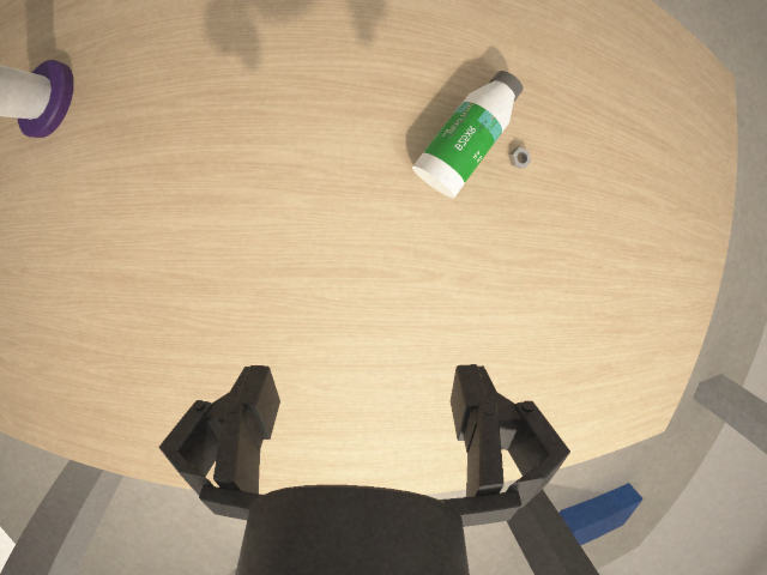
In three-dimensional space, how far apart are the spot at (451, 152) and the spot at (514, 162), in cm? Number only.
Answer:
8.8
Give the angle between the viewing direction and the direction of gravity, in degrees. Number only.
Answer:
19
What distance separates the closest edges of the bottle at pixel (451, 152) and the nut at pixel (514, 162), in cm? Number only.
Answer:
2.9
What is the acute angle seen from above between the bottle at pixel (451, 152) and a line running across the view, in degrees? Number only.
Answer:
54
